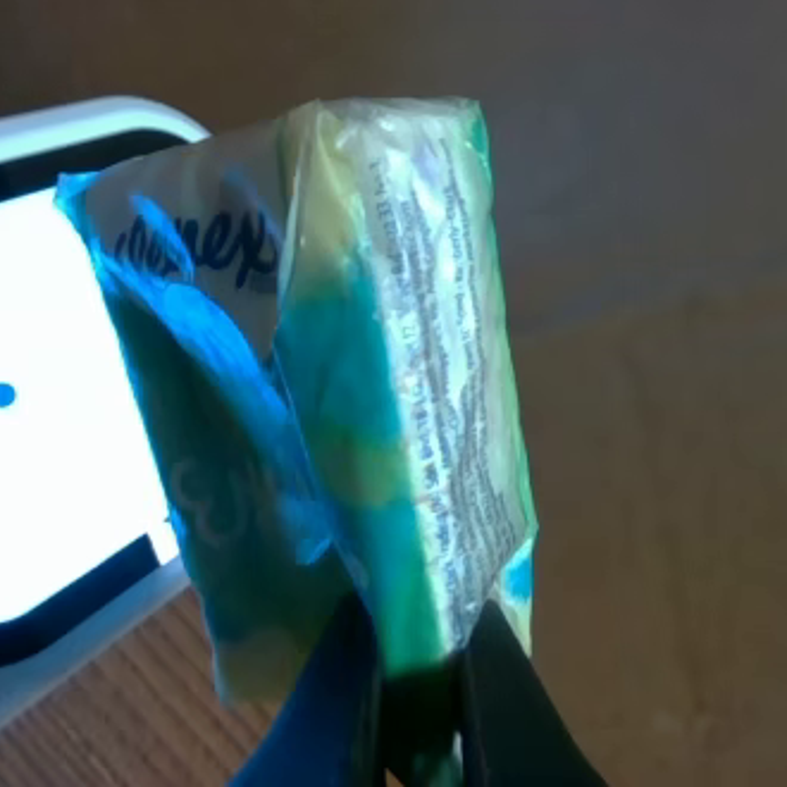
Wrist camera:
Would the green packet make it through a 0.07 m-wide passage? Return JSON.
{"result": true}
From the camera, how far is the green packet, in metres? Return JSON.
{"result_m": 0.070}
